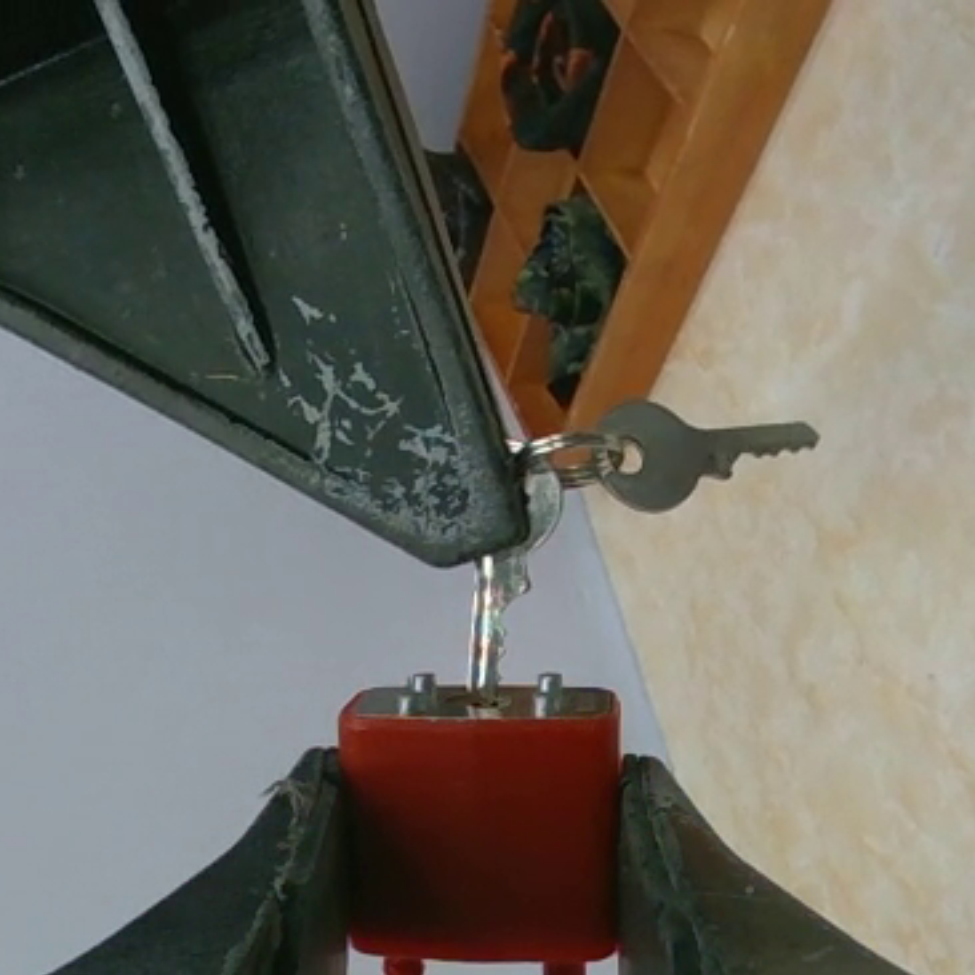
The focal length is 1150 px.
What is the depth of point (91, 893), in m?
0.646
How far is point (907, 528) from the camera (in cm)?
52.9
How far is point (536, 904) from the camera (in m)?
0.131
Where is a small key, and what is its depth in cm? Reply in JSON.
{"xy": [688, 454], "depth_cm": 14.3}
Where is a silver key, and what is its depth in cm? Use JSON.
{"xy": [502, 571], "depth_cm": 14.0}
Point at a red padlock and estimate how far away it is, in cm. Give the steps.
Location: (486, 779)
Edge pixels: (479, 699), (479, 960)
Apparent size = 960 - 699 = 261 px
Physical size ~ 3.0 cm
Depth = focal length * physical size / apparent size = 1150 * 3.0 / 261 = 13.2 cm
